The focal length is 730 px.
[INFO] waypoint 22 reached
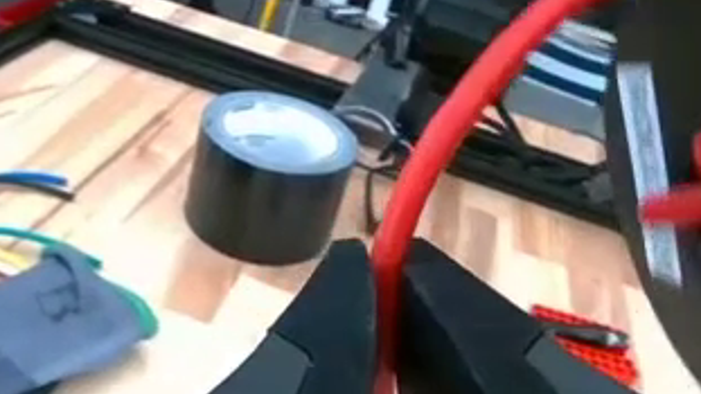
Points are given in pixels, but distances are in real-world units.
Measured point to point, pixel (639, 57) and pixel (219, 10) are two hundred seventy-eight centimetres apart.
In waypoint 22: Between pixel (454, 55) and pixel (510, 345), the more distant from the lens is pixel (454, 55).
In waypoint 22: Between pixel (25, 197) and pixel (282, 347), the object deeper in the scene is pixel (25, 197).
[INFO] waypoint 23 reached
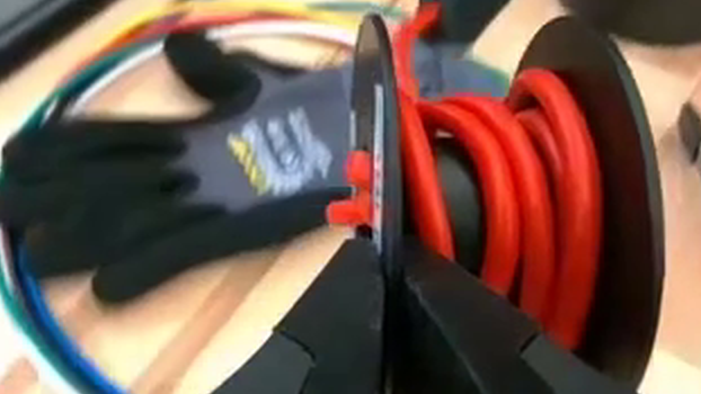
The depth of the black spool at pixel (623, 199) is eleven centimetres.
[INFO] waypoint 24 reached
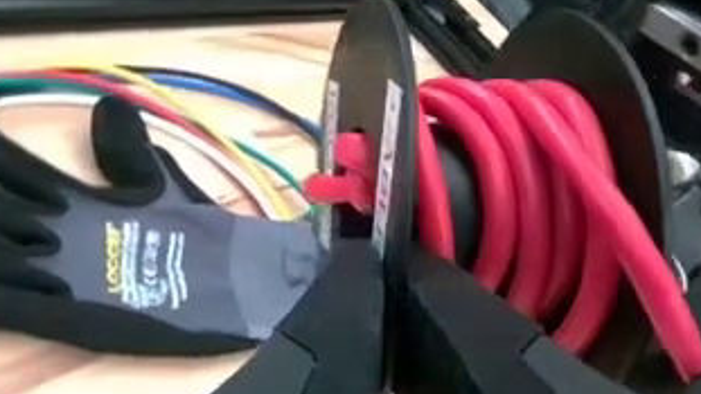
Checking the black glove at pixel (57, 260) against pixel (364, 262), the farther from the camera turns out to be the black glove at pixel (57, 260).
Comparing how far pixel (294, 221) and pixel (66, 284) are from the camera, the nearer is pixel (66, 284).
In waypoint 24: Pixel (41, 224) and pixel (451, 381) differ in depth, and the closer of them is pixel (451, 381).
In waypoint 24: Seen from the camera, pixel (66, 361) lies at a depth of thirty centimetres.
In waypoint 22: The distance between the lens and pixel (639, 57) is fourteen centimetres.
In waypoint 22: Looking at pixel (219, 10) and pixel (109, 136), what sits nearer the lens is pixel (109, 136).
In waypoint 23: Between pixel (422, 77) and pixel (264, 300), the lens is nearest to pixel (264, 300).
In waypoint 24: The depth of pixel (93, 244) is thirty-two centimetres.
